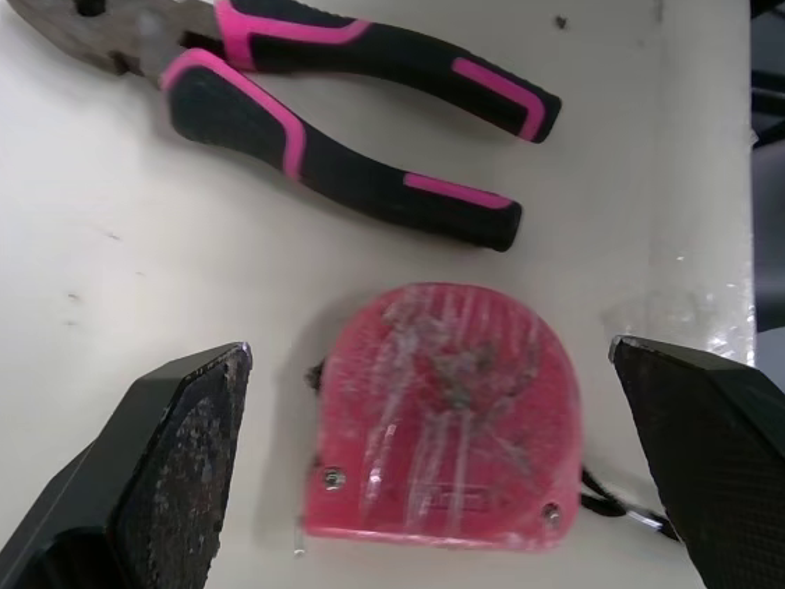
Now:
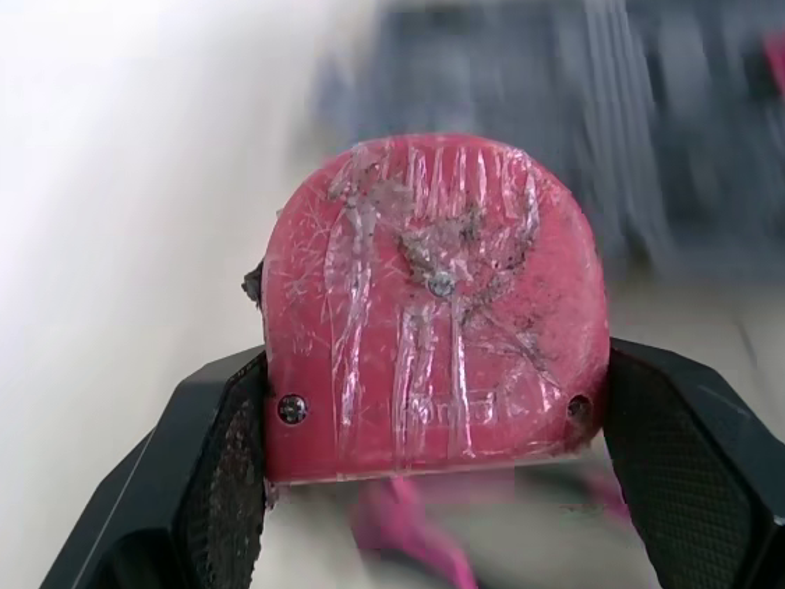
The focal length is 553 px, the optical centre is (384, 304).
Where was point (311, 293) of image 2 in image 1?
moved
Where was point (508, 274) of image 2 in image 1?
moved
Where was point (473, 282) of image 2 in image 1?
moved
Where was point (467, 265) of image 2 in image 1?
moved
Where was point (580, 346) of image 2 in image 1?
moved
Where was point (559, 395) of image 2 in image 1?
moved
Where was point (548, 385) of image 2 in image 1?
moved
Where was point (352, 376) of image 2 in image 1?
moved
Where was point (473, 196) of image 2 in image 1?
moved
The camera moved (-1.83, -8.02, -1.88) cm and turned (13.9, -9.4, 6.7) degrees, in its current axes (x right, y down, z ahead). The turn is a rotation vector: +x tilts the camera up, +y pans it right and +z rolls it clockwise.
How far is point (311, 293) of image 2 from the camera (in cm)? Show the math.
In image 1: it moved, so can't triangulate
Depth: about 9.1 cm
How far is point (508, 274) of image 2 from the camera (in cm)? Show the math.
In image 1: it moved, so can't triangulate
Depth: about 9.2 cm
